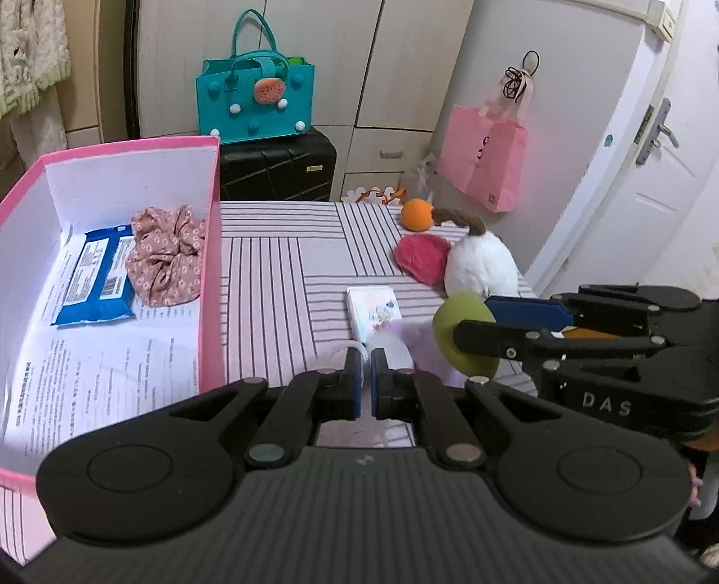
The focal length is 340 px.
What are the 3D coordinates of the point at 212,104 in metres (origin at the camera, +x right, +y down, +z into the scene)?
(-0.358, -0.412, 0.668)

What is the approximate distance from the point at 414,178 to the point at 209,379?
124.1cm

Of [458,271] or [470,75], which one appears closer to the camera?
[458,271]

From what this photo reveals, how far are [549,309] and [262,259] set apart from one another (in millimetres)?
262

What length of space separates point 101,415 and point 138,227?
17.1 cm

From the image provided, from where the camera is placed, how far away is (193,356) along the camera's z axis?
9.03 inches

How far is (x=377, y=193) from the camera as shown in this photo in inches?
52.04

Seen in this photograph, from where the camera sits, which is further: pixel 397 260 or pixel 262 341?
pixel 397 260

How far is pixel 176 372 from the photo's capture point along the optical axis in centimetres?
21.6

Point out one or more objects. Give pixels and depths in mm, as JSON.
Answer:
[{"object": "orange ball", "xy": [417, 214], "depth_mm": 405}, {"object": "white plush", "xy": [481, 265], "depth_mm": 293}, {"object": "blue pack", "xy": [97, 274], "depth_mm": 236}, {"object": "small white packet", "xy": [373, 315], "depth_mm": 280}, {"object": "floral cloth", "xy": [166, 258], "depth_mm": 255}, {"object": "striped worktop", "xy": [279, 270], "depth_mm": 322}]

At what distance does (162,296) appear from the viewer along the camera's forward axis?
0.828ft

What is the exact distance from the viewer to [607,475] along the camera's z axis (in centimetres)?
4.1

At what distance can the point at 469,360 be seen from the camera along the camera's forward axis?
18.2 centimetres

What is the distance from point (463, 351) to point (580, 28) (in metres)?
0.949

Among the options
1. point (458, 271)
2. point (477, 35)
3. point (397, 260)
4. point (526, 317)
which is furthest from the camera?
point (477, 35)

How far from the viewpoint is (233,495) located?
1.72 inches

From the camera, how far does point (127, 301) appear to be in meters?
0.230

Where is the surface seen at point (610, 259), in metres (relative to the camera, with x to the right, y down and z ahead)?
(0.887, -0.062, 0.960)
